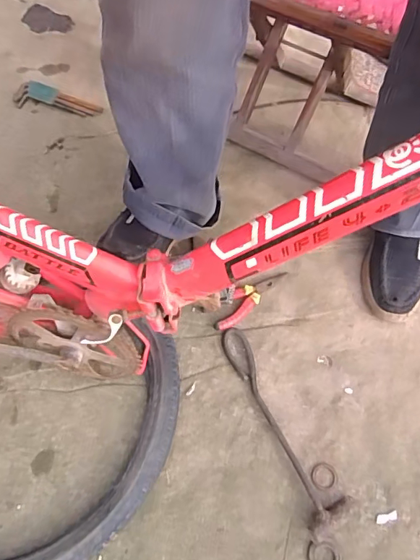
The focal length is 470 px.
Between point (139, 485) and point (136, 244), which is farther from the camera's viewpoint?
point (136, 244)

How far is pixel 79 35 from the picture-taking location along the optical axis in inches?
39.38

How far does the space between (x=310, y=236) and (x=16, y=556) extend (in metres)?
0.529

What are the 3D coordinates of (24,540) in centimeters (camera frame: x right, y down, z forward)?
(-23.5, 32.8, 60.0)

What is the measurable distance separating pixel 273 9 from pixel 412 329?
52.2 cm

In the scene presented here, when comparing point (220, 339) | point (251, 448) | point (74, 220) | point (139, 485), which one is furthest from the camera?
point (74, 220)

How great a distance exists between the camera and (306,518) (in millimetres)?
614

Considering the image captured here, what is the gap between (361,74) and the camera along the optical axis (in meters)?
1.026

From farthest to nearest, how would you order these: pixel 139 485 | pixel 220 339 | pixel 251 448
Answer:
pixel 220 339, pixel 251 448, pixel 139 485

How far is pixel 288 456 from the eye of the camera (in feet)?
2.123

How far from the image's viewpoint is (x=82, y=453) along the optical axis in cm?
64.7

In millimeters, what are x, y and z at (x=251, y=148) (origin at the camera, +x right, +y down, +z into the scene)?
(79, -247, 875)

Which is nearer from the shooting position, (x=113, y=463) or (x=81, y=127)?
(x=113, y=463)

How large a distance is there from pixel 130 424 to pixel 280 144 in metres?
0.555

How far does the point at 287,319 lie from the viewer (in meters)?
0.744

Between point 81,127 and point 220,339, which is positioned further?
point 81,127

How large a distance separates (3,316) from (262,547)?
0.446 m

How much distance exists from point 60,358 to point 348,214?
384 mm

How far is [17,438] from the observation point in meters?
0.650

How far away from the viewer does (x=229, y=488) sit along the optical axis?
0.627 metres

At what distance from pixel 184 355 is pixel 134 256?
170mm

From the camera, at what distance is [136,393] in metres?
0.679

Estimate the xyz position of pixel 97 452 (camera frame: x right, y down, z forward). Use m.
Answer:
(-0.153, 0.236, 0.647)
